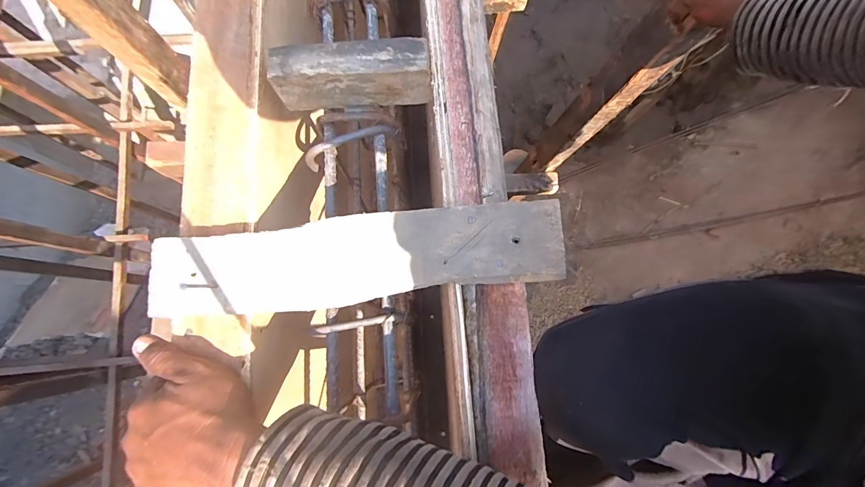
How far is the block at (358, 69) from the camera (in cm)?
37.2
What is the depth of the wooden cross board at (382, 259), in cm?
32.0
